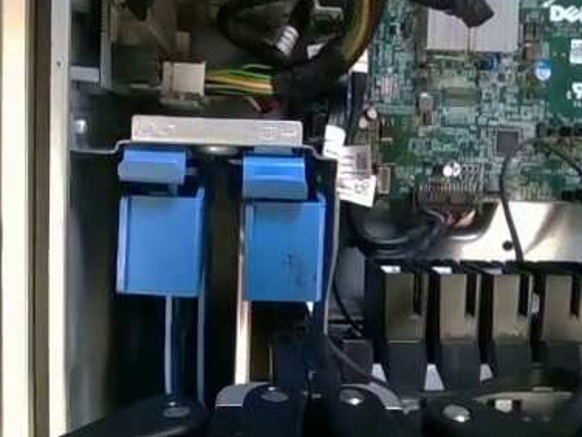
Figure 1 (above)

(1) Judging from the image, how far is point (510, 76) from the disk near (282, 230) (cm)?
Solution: 19 centimetres
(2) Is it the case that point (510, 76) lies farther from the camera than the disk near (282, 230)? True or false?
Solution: True
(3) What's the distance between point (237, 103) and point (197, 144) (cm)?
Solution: 8 centimetres
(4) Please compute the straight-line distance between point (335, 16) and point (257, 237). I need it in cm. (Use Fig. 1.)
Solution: 16 centimetres
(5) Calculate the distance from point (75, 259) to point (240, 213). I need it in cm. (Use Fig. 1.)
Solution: 5 centimetres
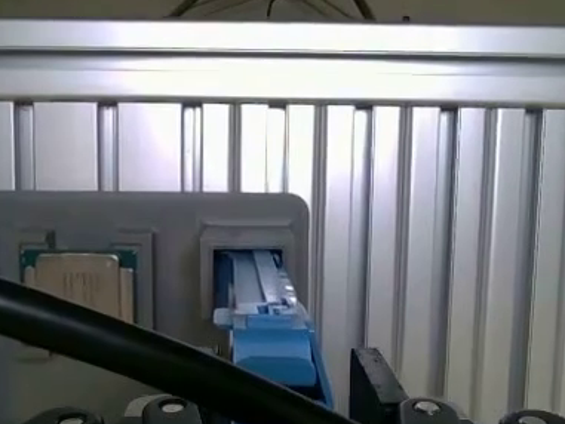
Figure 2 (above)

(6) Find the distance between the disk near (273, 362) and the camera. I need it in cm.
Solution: 11 centimetres
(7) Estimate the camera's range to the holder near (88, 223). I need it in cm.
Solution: 26 centimetres
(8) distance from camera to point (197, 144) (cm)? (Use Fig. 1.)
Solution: 16 centimetres
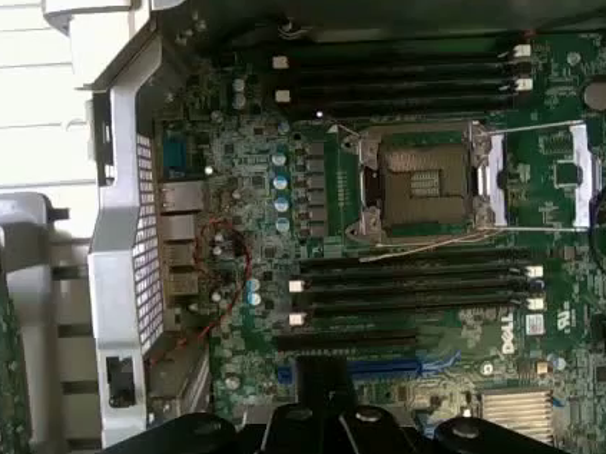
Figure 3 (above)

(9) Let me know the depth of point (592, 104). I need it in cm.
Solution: 36 centimetres
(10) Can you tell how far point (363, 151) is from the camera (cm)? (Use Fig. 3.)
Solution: 36 centimetres
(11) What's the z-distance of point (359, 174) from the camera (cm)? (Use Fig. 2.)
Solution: 28 centimetres
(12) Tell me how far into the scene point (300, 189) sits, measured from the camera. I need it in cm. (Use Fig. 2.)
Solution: 28 centimetres
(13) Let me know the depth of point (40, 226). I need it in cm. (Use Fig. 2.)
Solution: 26 centimetres
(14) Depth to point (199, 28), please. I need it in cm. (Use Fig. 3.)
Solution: 30 centimetres
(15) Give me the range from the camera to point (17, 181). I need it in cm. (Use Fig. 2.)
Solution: 27 centimetres
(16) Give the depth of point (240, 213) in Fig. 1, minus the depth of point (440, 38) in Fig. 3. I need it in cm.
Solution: -18 centimetres
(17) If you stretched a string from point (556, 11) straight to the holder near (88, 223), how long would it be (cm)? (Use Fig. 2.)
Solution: 115 centimetres
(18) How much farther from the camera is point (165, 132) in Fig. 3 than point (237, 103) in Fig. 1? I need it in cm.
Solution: 12 centimetres
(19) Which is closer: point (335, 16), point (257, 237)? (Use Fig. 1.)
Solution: Point (257, 237)
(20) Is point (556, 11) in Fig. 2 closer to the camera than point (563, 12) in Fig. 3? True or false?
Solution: False
